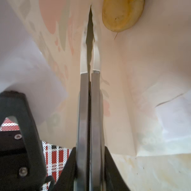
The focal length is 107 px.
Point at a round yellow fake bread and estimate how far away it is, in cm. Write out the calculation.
Pixel: (121, 14)
Edges: (102, 16), (140, 16)
Size in the image = 140 − 102 = 38 px
Real size ≈ 6.6 cm
Distance = focal length × real size / size in the image = 107 × 6.6 / 38 = 18.6 cm
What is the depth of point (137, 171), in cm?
21.2
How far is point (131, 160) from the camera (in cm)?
22.7
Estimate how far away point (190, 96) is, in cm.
12.5
